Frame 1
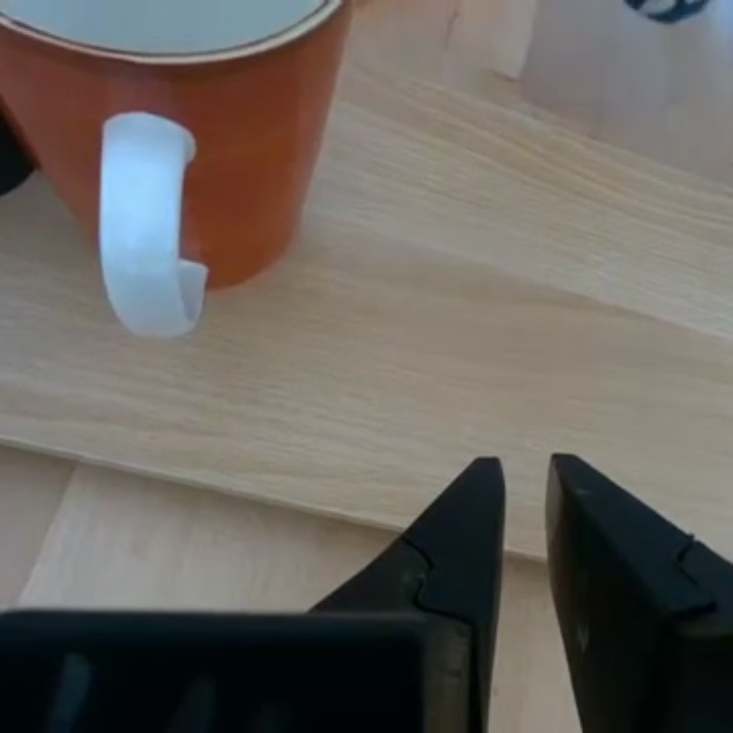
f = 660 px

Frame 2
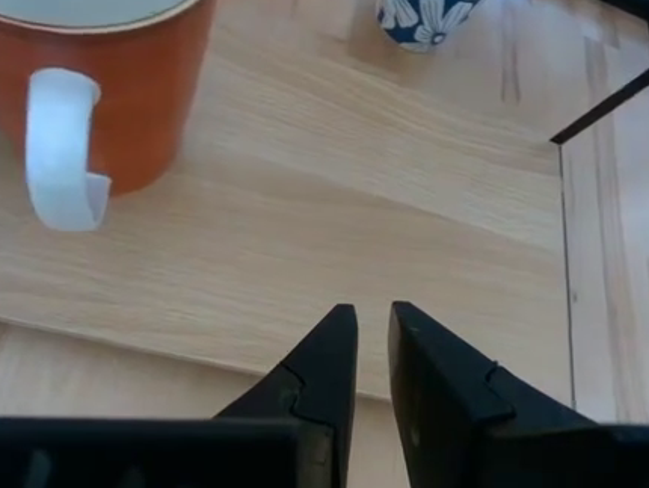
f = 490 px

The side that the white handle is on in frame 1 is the left.
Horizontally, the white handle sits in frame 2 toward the left.
